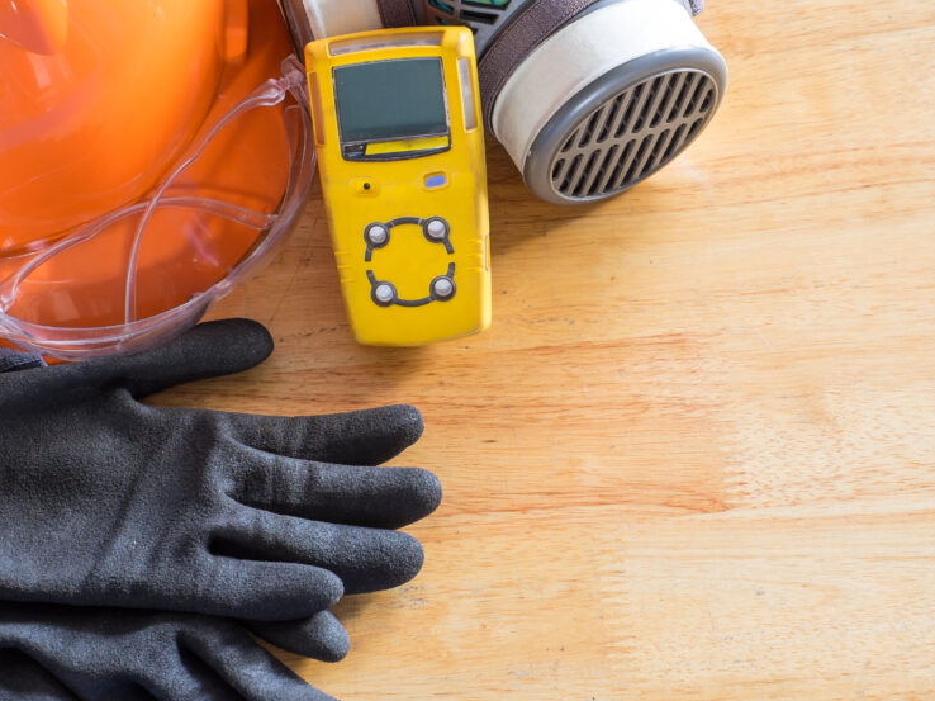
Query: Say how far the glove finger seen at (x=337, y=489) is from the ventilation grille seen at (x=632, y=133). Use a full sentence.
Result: The 3D distance between the glove finger seen at (x=337, y=489) and the ventilation grille seen at (x=632, y=133) comes to 16.3 cm.
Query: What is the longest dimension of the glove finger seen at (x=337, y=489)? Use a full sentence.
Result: Measured along its longest side, the glove finger seen at (x=337, y=489) is about 7.1 cm.
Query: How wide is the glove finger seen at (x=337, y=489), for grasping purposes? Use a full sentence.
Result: The physical width of the glove finger seen at (x=337, y=489) comes out to 2.0 cm.
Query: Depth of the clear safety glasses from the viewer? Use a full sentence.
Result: The clear safety glasses lies at roughly 53.2 cm from the camera.
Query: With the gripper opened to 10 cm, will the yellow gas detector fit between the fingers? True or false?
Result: true
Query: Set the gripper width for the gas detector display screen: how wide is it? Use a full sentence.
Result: The span of the gas detector display screen from edge to edge is 3.7 cm.
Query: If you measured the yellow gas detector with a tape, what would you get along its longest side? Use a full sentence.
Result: The real-world length of the yellow gas detector comes to approximately 11.1 cm.
